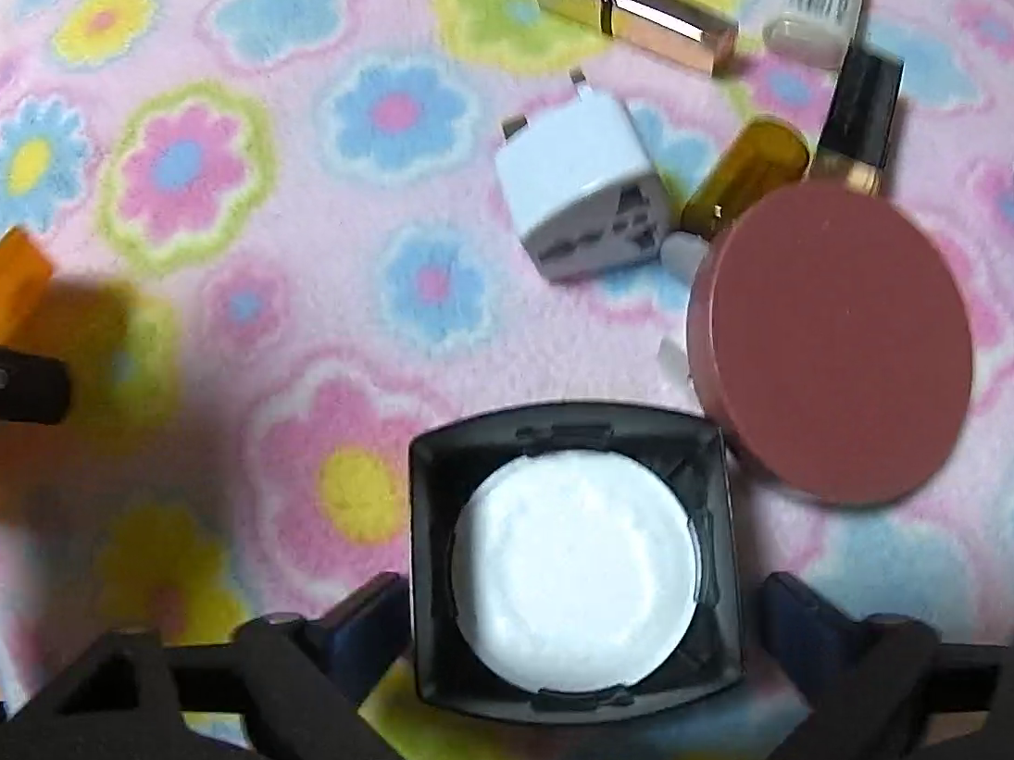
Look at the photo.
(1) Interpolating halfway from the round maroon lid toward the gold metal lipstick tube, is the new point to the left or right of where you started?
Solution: left
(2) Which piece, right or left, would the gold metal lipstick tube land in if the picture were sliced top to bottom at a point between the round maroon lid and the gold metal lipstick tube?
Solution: left
